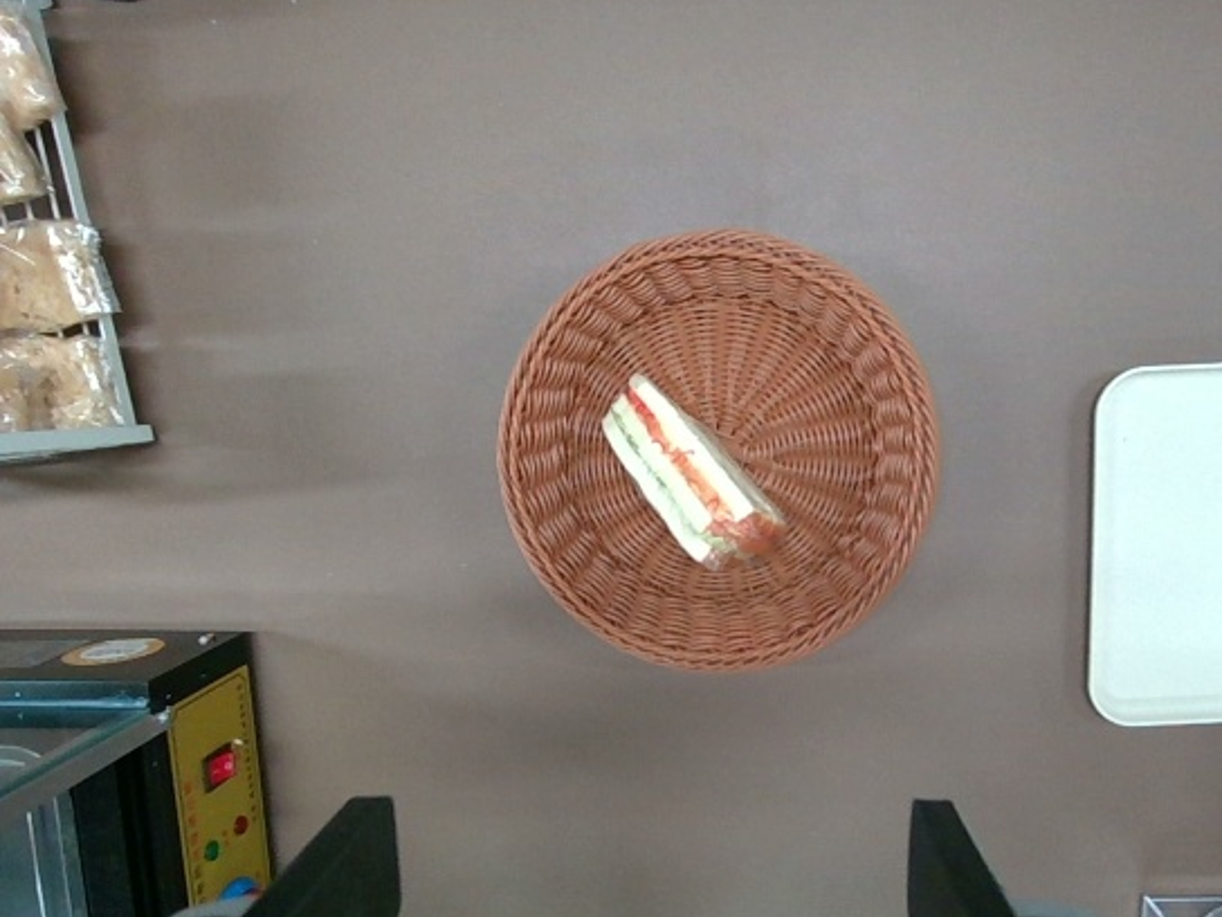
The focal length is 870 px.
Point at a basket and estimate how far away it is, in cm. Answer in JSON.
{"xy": [854, 365], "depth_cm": 60.0}
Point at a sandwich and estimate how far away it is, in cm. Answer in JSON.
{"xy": [688, 470], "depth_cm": 53.6}
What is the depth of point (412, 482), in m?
0.646
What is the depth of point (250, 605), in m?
0.667
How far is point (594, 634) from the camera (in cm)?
66.2
